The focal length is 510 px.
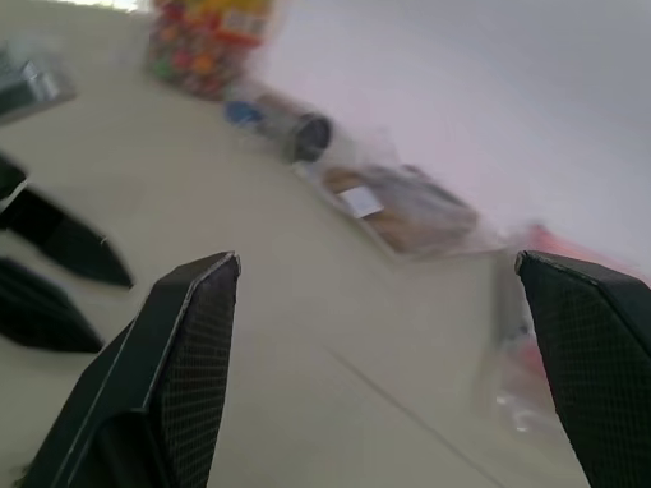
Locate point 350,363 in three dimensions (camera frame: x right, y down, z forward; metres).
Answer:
(0.017, 0.082, 0.347)

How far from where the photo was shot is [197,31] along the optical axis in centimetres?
57.5

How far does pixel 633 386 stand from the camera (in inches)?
2.65

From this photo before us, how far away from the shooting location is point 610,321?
0.07 meters

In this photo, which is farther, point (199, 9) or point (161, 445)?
point (199, 9)

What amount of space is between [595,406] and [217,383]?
0.193 feet

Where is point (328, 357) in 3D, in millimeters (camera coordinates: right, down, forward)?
(2, 77, 343)

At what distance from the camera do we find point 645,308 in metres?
0.07

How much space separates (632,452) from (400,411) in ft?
0.89

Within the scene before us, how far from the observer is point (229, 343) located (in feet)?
0.30

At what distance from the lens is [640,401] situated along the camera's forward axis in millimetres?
66

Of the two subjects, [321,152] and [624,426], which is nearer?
[624,426]

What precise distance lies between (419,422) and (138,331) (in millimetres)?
290

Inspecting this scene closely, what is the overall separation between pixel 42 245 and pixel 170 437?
23.6cm

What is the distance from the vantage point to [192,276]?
8.0 cm

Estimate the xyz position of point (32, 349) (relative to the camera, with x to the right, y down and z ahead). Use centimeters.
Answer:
(-12.9, 4.7, 21.5)

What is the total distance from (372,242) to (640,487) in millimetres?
444

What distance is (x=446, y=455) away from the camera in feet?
1.01

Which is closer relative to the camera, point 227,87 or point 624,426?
point 624,426

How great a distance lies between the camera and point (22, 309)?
21.4 centimetres

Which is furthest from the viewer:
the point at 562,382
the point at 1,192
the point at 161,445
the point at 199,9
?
the point at 199,9

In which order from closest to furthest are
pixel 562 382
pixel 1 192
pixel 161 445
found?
pixel 161 445, pixel 562 382, pixel 1 192

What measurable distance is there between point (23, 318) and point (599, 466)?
0.734 feet
